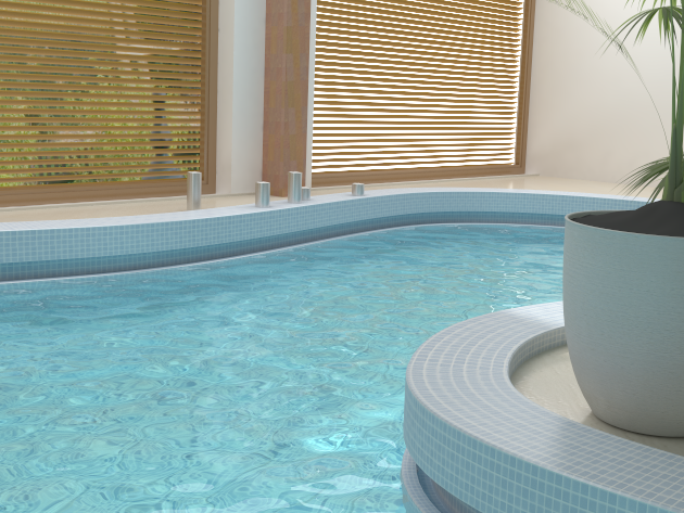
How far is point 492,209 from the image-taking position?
9674mm

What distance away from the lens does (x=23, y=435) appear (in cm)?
355

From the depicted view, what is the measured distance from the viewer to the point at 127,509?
9.71 feet

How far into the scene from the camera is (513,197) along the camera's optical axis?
9.66 m

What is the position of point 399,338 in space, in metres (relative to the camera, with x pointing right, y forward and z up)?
(0.30, 5.06, -0.43)

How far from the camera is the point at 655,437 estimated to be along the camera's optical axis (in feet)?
9.64

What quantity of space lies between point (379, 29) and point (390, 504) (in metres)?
8.57

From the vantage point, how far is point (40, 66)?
7994 mm

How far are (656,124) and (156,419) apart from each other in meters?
9.41

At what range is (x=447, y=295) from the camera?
6.19 metres

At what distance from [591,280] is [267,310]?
2979mm

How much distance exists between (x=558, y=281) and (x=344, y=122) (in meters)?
4.52

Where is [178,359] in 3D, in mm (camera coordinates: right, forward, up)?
(-762, 4564, -481)

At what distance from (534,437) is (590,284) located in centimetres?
52

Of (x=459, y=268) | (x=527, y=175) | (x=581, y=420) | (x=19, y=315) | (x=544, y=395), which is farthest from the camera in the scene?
(x=527, y=175)

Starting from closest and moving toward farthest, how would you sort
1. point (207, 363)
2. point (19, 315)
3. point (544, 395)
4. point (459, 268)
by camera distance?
point (544, 395) → point (207, 363) → point (19, 315) → point (459, 268)

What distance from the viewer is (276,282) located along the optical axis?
21.1 ft

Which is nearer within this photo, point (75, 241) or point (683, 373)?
point (683, 373)

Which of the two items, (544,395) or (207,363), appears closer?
(544,395)

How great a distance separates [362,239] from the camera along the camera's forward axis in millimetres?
8435

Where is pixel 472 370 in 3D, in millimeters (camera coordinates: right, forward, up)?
(454, 3323, -394)

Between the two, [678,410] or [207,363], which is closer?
[678,410]

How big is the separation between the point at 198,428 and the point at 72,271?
10.1ft
